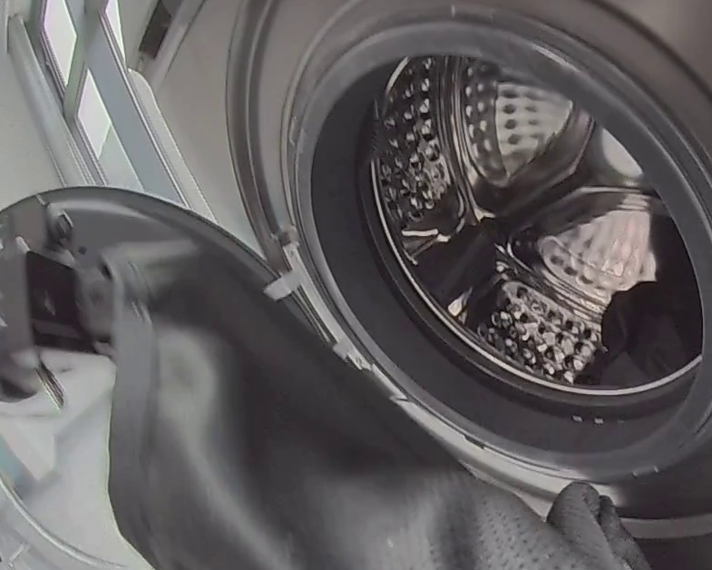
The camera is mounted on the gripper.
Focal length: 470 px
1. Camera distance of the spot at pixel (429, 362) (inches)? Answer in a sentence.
In camera coordinates, the spot at pixel (429, 362) has a depth of 16.5in.
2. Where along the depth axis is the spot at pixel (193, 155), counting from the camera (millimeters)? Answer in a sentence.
The distance between the lens and the spot at pixel (193, 155) is 465mm.
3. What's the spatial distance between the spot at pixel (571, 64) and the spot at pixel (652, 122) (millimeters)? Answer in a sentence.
Taking depth into account, the spot at pixel (571, 64) and the spot at pixel (652, 122) are 39mm apart.
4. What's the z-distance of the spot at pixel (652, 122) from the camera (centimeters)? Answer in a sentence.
From where the picture was taken, the spot at pixel (652, 122) is about 14.7cm away.
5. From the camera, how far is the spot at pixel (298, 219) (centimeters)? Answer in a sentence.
From the lens, the spot at pixel (298, 219) is about 38.2cm away.
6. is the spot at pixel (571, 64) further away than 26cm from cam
Nope
